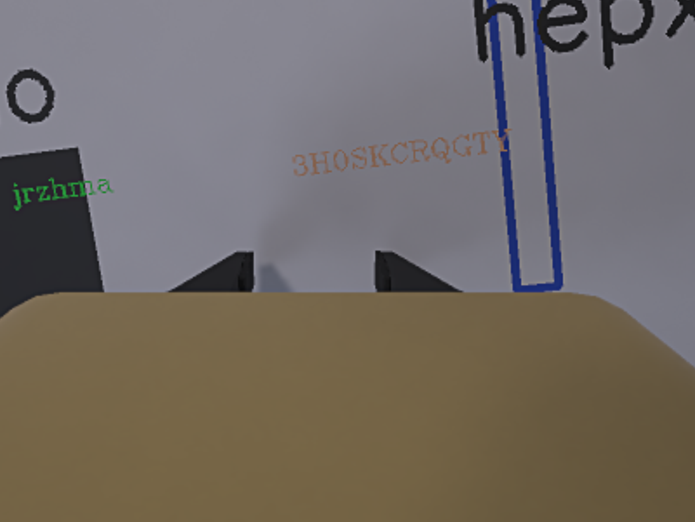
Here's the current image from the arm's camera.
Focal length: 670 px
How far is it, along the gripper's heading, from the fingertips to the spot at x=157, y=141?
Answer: 1.0 centimetres.
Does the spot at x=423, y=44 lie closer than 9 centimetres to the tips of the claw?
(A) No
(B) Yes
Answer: (B)
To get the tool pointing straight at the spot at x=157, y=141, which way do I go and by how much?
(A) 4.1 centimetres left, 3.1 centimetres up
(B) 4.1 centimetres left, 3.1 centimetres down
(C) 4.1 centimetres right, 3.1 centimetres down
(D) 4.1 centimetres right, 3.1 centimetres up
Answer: (A)
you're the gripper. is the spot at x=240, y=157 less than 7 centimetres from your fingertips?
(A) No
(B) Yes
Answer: (B)
